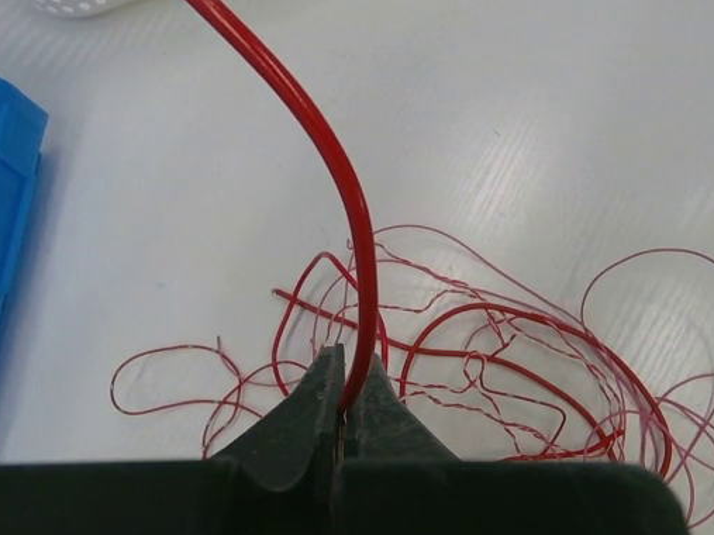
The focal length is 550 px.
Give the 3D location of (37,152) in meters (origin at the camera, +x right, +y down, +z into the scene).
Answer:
(-0.188, -0.067, 0.332)

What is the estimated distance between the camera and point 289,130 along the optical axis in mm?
342

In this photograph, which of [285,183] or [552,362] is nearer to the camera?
[552,362]

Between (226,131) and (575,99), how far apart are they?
211 mm

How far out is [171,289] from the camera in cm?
32.3

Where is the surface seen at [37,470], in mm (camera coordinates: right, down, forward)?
(-20, 12, 33)

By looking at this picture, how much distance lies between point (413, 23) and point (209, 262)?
0.640 ft

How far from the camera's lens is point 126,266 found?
1.084 ft

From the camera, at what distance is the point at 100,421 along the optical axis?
306mm

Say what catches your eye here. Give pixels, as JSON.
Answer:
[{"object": "single red cable", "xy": [327, 137]}]

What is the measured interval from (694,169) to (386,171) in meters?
0.17

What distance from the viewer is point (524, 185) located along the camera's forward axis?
12.34 inches

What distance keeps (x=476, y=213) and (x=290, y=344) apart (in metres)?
0.13

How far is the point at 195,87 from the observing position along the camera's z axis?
359mm

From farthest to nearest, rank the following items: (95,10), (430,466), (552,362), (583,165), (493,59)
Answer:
(95,10), (493,59), (583,165), (552,362), (430,466)

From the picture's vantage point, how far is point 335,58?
0.35 m

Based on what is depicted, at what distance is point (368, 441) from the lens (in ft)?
0.27

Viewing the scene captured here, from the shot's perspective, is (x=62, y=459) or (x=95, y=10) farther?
(x=95, y=10)
